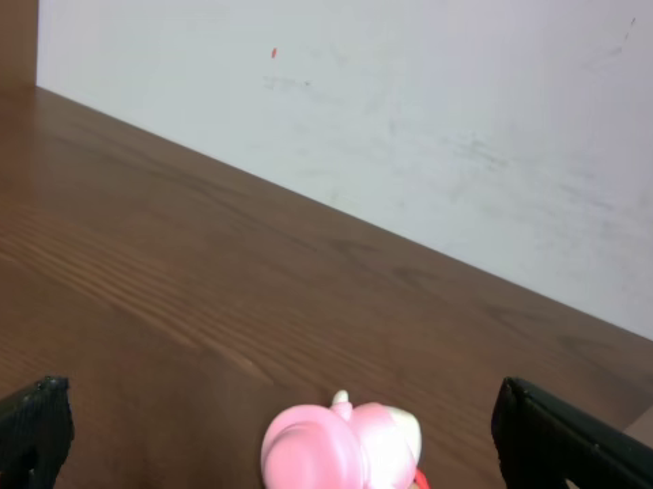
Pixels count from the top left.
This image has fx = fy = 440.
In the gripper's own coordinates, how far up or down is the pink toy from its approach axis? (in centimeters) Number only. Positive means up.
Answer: -12.6
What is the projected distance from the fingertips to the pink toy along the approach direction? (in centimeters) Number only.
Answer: 9.1
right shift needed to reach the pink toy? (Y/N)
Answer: Y
